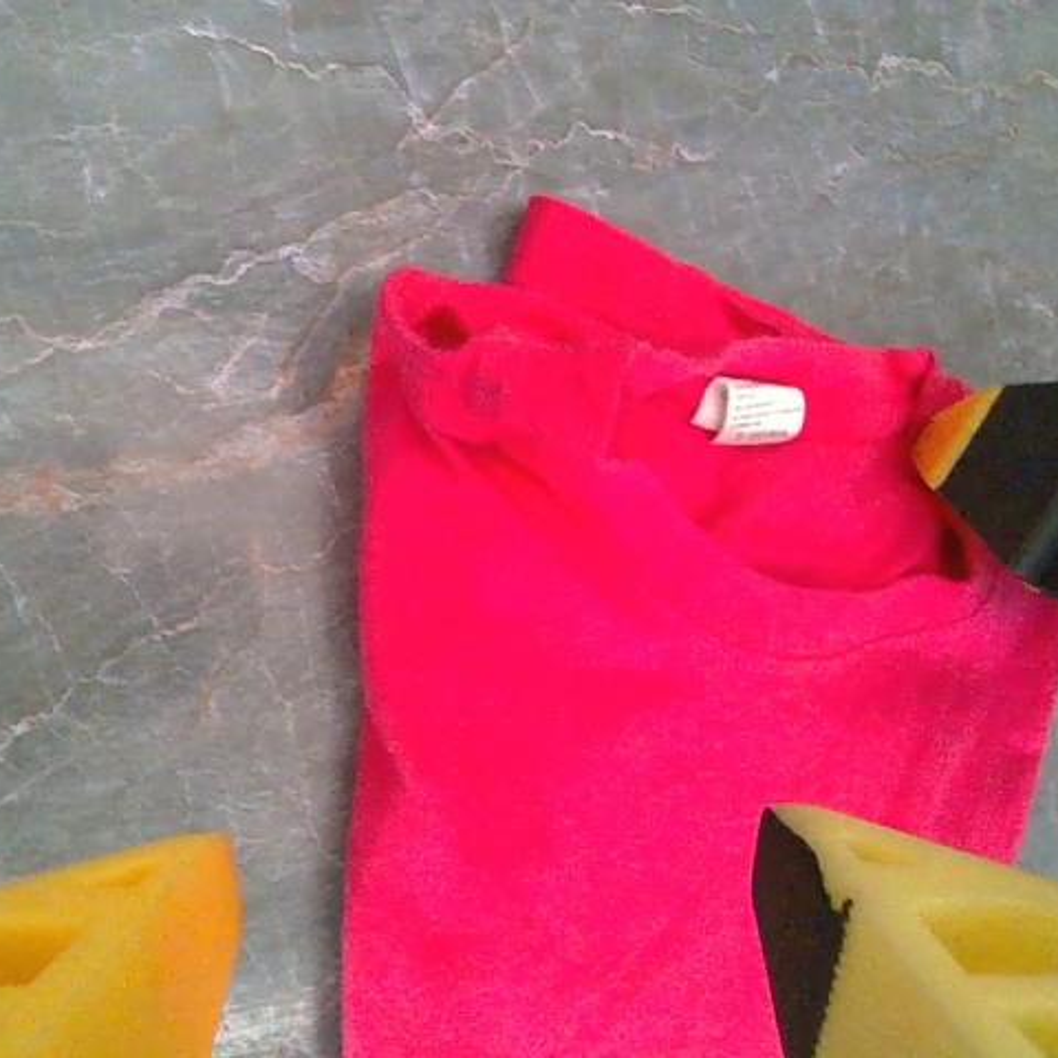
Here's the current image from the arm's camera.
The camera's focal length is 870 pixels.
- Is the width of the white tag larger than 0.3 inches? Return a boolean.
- True
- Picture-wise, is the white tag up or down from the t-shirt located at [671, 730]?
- Up.
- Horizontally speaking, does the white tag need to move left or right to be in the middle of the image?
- Left.
